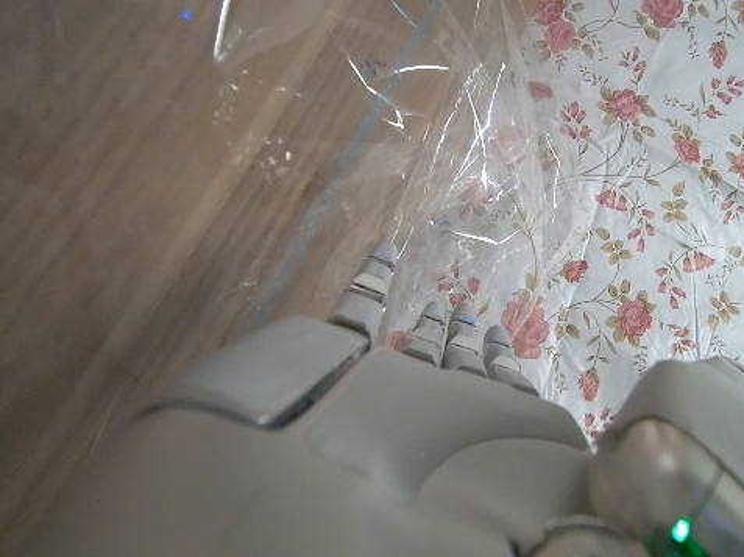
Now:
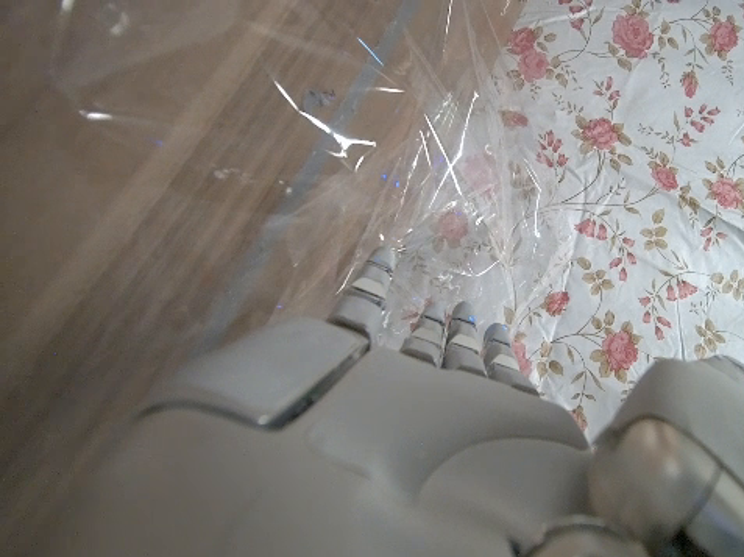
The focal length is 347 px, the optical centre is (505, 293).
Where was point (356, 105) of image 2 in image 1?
[400, 75]
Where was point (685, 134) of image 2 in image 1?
[711, 107]
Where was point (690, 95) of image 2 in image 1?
[718, 66]
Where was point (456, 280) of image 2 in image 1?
[479, 247]
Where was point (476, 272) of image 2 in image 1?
[498, 240]
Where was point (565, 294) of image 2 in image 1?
[584, 262]
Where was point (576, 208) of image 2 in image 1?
[597, 179]
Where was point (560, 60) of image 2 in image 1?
[587, 30]
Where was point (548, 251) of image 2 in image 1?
[567, 221]
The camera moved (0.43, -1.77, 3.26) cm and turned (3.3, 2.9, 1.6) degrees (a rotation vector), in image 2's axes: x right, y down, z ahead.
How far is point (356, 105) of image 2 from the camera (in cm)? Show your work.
In image 1: (400, 75)
Lens distortion: small, but non-square pixels can throw off triangulation
Depth ≈ 24.3 cm
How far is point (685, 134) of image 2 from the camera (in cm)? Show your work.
In image 1: (711, 107)
Lens distortion: small, but non-square pixels can throw off triangulation
Depth ≈ 60.5 cm
